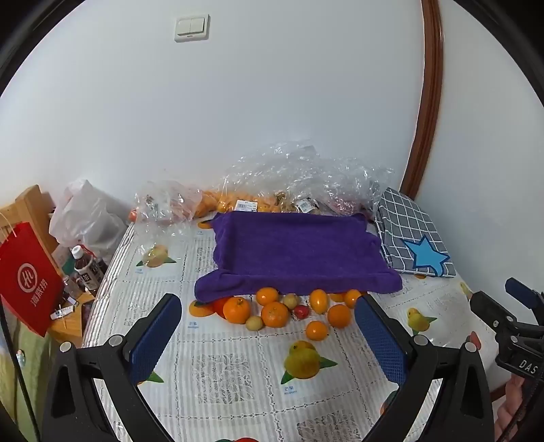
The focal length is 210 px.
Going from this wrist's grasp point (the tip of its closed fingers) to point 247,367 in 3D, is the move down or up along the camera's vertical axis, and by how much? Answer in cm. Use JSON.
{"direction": "down", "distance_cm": 14.6}

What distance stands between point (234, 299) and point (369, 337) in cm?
24.1

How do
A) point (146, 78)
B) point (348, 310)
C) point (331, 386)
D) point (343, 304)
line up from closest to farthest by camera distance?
1. point (331, 386)
2. point (348, 310)
3. point (343, 304)
4. point (146, 78)

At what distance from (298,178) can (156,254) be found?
0.42 metres

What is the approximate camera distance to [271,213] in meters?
0.51

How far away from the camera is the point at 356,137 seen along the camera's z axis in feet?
1.93

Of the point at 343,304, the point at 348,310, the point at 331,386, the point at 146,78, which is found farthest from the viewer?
the point at 146,78

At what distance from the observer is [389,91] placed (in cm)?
49.4

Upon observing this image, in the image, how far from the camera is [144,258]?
1.202 feet

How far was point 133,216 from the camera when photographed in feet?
1.55

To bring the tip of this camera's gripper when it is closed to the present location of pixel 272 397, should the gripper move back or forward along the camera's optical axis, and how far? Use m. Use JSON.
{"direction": "forward", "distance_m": 0.080}

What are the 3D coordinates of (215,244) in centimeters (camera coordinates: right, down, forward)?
(-11.5, 2.1, 44.8)

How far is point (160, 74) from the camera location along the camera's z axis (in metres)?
0.38

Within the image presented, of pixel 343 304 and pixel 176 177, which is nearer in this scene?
pixel 343 304

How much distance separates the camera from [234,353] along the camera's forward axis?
261 millimetres

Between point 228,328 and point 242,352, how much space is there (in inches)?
1.77

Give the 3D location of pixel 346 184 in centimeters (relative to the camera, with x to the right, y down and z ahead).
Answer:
(21.4, -14.0, 53.9)

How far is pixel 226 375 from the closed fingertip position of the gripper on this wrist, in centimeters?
19.0

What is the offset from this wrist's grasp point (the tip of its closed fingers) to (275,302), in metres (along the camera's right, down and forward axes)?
(0.010, 0.068, 0.179)

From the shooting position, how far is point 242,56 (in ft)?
1.31

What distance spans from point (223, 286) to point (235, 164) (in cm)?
35.8

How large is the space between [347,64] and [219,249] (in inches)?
24.92

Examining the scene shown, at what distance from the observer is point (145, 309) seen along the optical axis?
294mm

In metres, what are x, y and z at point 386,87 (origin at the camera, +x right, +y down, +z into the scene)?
(0.391, -0.491, 0.485)

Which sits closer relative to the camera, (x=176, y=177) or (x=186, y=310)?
(x=186, y=310)

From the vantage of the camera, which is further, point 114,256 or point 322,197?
point 322,197

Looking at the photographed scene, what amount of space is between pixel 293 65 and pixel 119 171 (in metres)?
0.60
